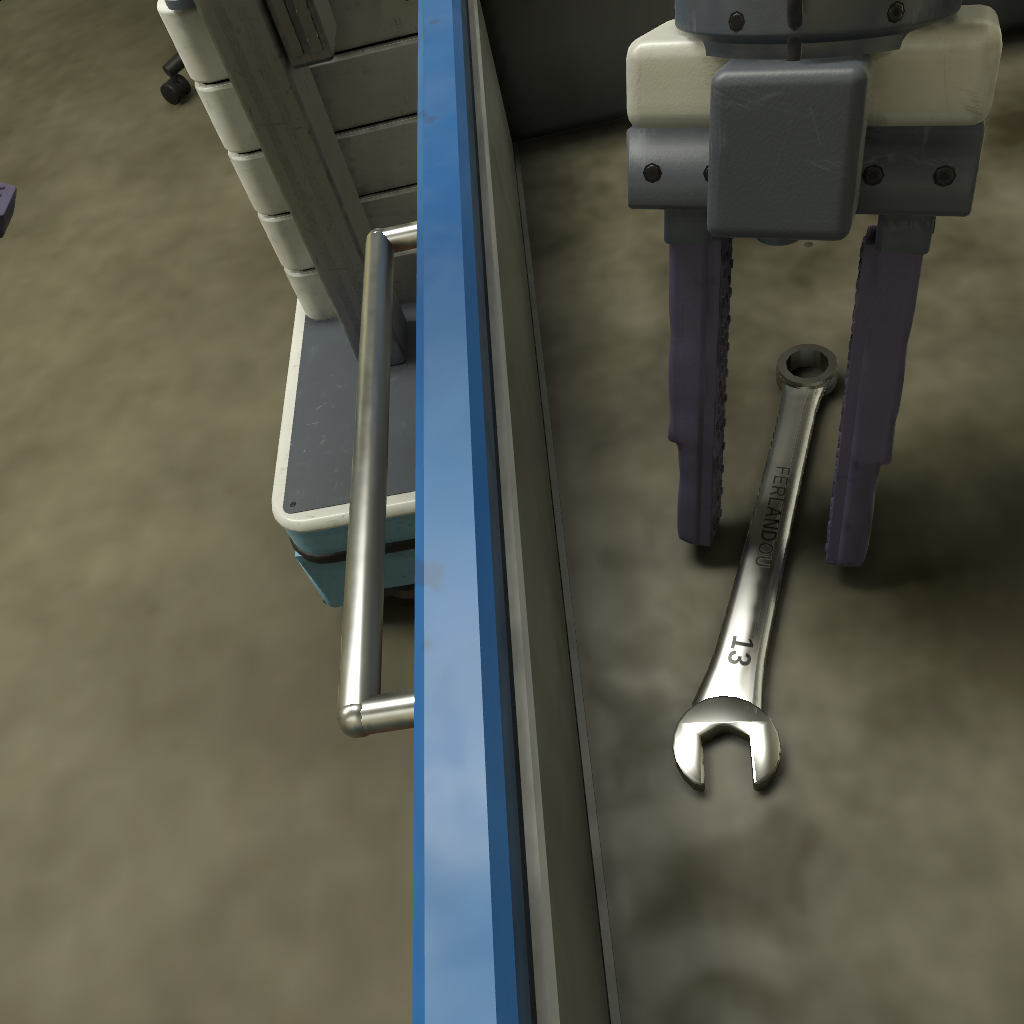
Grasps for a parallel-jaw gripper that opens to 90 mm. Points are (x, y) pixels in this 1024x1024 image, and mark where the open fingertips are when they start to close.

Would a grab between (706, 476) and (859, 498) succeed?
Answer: Yes

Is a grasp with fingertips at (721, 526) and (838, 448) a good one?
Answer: No

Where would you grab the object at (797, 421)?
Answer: [[712, 534], [825, 553]]

